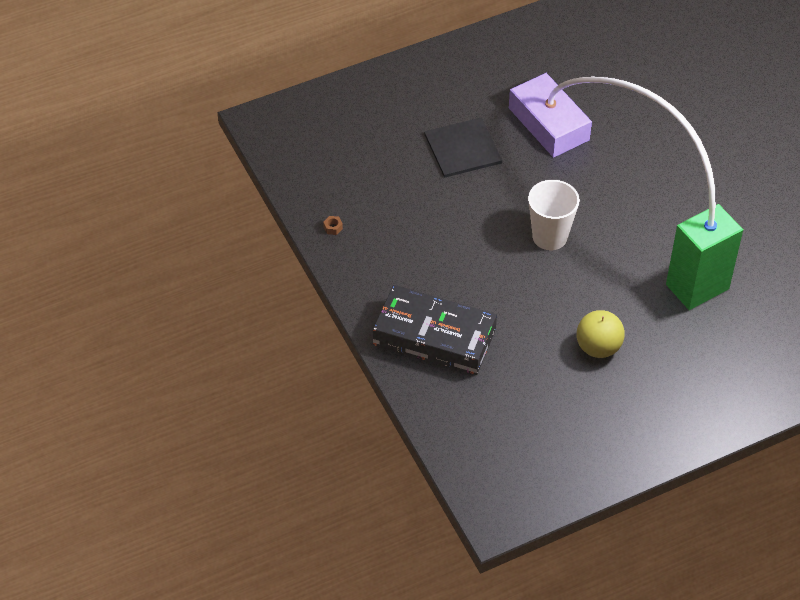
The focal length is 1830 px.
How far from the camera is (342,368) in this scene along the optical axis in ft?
11.375

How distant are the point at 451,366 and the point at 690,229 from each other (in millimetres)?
394

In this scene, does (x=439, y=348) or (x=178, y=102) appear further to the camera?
(x=178, y=102)

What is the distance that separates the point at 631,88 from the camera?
2620 millimetres

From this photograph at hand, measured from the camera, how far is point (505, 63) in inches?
118.39

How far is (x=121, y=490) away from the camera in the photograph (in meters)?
3.303

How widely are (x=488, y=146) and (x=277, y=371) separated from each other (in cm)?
78.4

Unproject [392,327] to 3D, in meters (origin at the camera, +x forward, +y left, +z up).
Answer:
(2.631, 0.011, -0.040)

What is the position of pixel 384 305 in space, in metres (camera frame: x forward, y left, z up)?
(2.655, 0.023, -0.008)

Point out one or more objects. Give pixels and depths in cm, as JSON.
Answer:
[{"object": "box", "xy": [434, 329], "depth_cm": 262.9}, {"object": "nut", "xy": [333, 221], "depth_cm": 279.3}]

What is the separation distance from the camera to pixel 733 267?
2.678 m

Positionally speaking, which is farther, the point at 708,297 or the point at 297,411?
the point at 297,411

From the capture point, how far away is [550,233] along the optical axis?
272.7 centimetres

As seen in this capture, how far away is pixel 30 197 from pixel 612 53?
132.5 cm

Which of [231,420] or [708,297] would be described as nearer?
[708,297]

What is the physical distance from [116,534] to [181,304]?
51.9 cm

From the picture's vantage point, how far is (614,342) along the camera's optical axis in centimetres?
260.6

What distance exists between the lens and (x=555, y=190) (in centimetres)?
274.7
